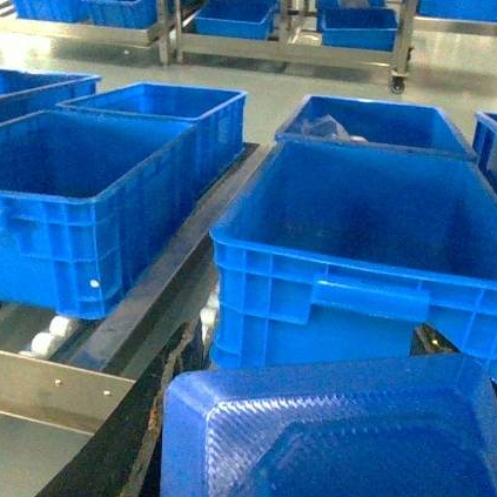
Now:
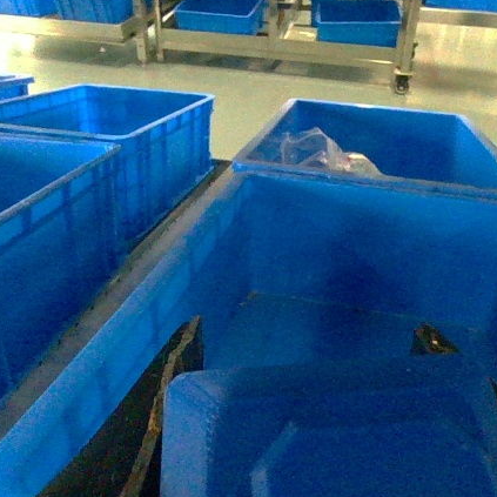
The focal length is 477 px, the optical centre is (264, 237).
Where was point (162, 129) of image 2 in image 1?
[216, 116]
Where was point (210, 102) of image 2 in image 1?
[244, 97]
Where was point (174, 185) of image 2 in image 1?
[220, 158]
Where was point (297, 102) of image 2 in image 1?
[312, 98]
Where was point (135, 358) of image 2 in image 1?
[246, 219]
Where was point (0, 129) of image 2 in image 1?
[106, 113]
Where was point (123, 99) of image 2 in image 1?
[174, 94]
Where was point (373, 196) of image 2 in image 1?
[368, 156]
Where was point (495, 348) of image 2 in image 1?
[446, 252]
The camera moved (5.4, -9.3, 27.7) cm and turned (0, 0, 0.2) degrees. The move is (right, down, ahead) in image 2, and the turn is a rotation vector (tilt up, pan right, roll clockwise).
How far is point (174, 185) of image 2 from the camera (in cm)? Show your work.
Match in image 1: (220, 158)
Lens distortion: small
With the camera's turn undone = (220, 158) rotated by (0, 0, -0.2) degrees = (220, 158)
Parallax in x = 220 - 174 = 46 px
Pixels from centre = 220 - 264 = -44 px
Depth = (focal length × move right - pixels from centre × move ahead) / parallax = (477 × 5.4 - (-44) × 27.7) / 46 = (2575.8 - (-1218.8)) / 46 = 3794.6 / 46 = 82.5 cm
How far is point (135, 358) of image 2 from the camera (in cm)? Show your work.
Match in image 1: (246, 219)
Lens distortion: small
With the camera's turn undone = (246, 219) rotated by (0, 0, -0.2) degrees = (246, 219)
Parallax in y = 219 - 358 = -139 px
Pixels from centre = 219 - 237 = -18 px
Depth = (focal length × move down - pixels from centre × move ahead) / parallax = (477 × (-9.3) - (-18) × 27.7) / (-139) = (-4436.1 - (-498.6)) / (-139) = -3937.5 / (-139) = 28.3 cm
